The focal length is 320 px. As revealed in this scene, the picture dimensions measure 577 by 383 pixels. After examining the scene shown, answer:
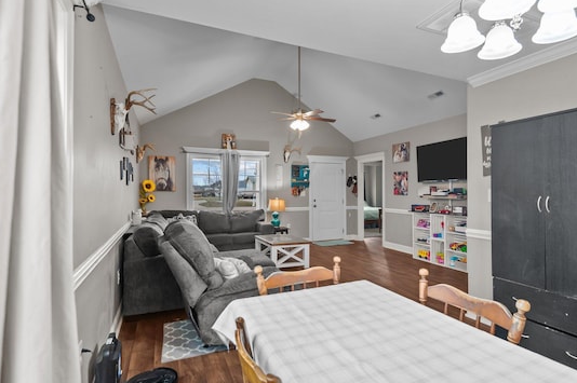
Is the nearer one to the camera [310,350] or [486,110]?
[310,350]

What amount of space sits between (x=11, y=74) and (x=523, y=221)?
9.65ft

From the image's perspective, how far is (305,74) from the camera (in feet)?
21.4

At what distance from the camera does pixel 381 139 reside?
7.14 m

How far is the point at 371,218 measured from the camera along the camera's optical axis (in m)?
9.66

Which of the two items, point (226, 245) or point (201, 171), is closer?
point (226, 245)

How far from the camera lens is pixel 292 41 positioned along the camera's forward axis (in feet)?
8.64

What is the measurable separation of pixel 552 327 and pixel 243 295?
7.42ft

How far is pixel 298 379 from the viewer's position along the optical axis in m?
0.88

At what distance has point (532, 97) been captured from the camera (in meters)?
2.66

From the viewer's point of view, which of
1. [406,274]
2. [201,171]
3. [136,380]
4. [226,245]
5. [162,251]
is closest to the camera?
[136,380]

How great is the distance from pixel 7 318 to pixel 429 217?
5.84 meters

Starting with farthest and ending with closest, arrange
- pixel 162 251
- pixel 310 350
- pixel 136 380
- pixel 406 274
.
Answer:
pixel 406 274, pixel 162 251, pixel 136 380, pixel 310 350

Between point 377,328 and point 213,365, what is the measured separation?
1701mm

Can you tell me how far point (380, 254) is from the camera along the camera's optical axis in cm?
631

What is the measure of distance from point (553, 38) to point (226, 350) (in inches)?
113

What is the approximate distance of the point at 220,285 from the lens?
8.46 ft

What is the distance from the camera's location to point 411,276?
4.63 m

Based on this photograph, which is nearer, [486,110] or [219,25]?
[219,25]

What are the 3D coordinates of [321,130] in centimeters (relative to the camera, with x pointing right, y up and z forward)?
(84, 153, 787)

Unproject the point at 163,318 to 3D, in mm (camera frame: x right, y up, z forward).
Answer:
(-1247, -1286, 3329)

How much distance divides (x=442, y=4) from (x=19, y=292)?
95.3 inches

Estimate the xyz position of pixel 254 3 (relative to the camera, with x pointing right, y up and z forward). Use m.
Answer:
(-0.21, 1.21, 2.07)
